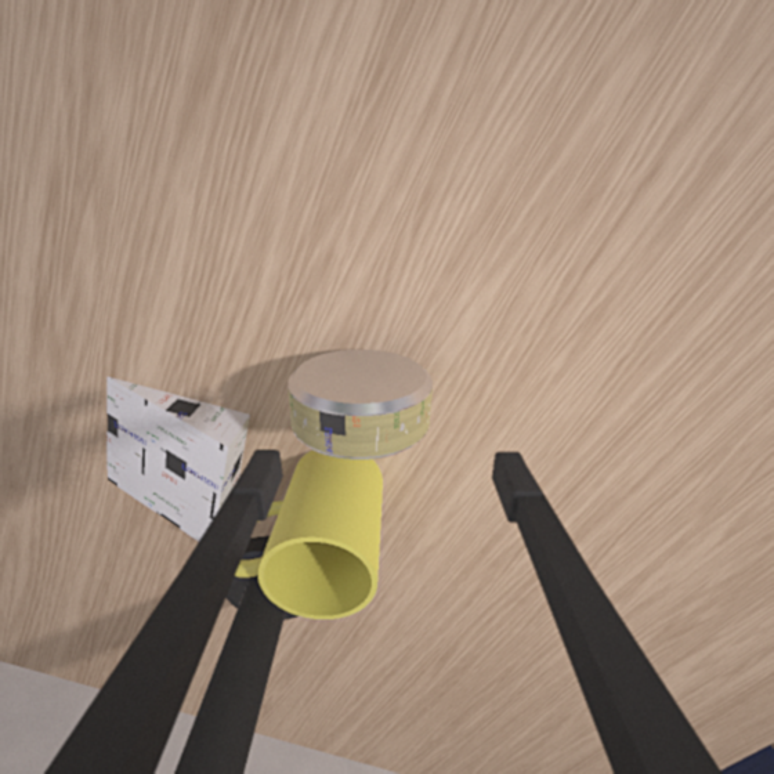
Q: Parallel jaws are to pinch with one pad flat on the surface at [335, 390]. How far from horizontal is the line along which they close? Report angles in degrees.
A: 0 degrees
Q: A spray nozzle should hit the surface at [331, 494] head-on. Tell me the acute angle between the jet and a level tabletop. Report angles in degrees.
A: 0 degrees
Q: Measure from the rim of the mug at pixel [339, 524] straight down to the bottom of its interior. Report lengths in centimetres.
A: 8.8 centimetres
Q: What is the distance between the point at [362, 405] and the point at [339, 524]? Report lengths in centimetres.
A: 8.3 centimetres
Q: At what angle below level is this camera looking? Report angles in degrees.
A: 64 degrees
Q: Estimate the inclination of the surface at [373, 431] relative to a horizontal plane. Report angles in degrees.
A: 14 degrees
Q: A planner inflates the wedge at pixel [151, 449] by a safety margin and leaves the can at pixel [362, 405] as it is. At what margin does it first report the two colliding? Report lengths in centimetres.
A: 5.1 centimetres
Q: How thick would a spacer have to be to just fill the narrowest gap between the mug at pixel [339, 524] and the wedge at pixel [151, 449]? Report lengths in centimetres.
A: 1.1 centimetres
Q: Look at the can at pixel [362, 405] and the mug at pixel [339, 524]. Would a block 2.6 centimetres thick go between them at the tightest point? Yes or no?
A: yes
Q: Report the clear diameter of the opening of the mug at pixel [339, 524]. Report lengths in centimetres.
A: 6.5 centimetres
